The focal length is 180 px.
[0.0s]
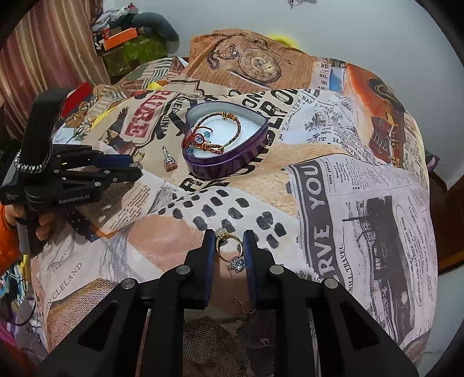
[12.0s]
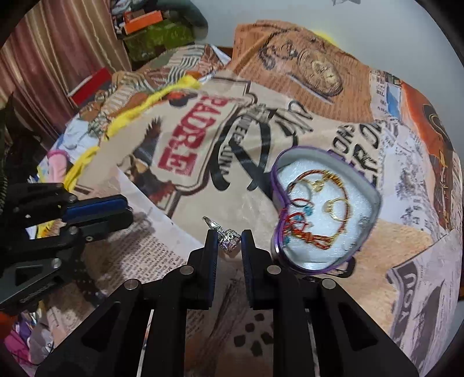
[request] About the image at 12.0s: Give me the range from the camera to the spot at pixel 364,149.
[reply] 16.6cm.
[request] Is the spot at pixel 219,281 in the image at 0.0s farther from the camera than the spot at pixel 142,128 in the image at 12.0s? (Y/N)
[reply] N.
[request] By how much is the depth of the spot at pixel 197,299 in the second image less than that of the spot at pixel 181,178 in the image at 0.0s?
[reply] 13.9cm.
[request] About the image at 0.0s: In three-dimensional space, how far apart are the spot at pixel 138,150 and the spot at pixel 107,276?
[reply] 18.8cm.
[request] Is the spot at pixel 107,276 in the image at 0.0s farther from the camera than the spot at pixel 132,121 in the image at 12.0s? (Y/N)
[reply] N.
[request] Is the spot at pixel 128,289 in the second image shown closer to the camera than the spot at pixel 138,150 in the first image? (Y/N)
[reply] Y.
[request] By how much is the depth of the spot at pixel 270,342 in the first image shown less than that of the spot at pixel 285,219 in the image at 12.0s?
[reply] 4.3cm.
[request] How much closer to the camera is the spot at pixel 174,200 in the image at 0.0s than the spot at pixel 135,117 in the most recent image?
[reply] 4.5cm.
